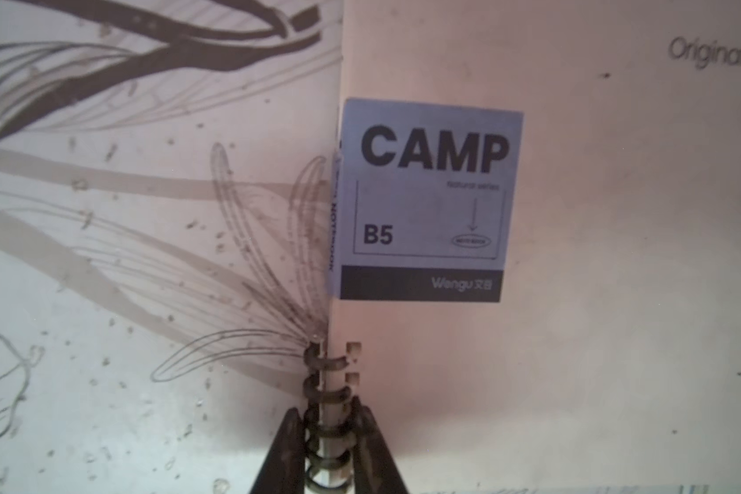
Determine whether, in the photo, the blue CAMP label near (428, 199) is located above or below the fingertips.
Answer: Above
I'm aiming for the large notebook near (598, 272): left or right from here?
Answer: right
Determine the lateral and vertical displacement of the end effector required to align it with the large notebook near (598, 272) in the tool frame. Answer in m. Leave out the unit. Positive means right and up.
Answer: [0.092, 0.038]
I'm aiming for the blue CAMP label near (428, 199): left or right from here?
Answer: right
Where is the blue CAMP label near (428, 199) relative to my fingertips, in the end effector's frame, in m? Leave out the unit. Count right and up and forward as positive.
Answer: [0.031, 0.061, 0.029]
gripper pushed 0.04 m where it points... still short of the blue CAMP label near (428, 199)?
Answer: No
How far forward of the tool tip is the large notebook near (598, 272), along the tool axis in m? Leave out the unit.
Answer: 0.027
